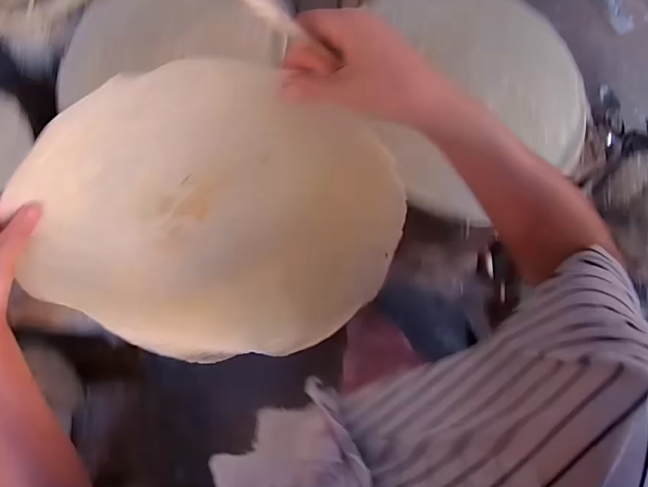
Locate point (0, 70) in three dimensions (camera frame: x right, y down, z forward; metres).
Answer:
(-0.785, -0.430, 0.889)

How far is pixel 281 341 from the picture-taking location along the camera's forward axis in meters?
0.53

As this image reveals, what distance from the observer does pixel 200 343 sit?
512 millimetres

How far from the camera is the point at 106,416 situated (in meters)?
0.99

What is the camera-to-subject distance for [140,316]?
469mm

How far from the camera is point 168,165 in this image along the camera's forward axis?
0.34 meters

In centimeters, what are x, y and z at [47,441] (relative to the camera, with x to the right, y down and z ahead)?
(-21.8, 17.5, 31.5)

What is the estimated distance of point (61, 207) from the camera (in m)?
0.34

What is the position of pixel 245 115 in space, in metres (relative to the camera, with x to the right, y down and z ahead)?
(-0.055, -0.092, 0.322)

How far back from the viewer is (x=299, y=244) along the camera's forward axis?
433 millimetres

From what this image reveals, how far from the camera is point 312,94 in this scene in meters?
0.32

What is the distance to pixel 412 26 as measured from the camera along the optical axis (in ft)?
2.01
